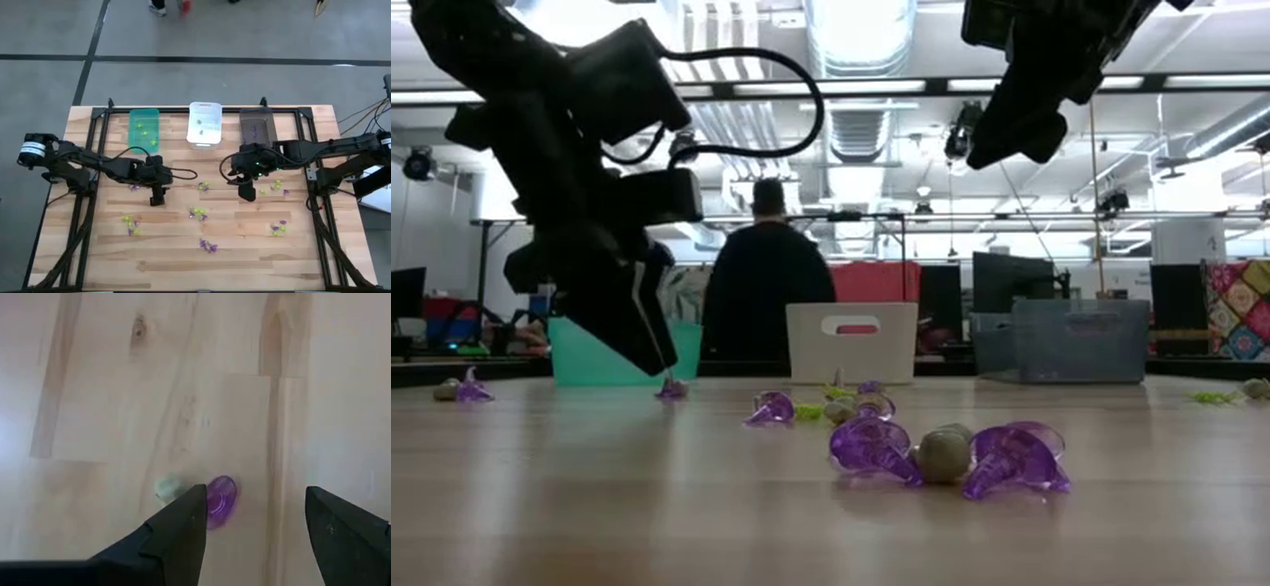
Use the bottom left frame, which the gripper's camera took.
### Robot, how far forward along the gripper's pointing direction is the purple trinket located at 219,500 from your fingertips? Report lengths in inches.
0.7in in the pointing direction.

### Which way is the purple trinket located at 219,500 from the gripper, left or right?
left

